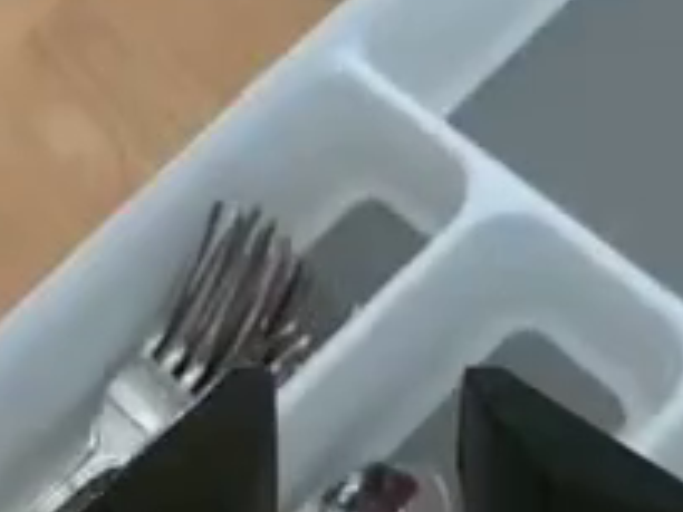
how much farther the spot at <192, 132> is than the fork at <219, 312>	6.0 cm.
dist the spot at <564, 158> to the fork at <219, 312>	10.0 cm.
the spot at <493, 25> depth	29.8 cm.
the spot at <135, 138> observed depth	32.8 cm.
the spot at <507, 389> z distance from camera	10.0 cm.
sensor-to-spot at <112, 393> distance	26.7 cm.
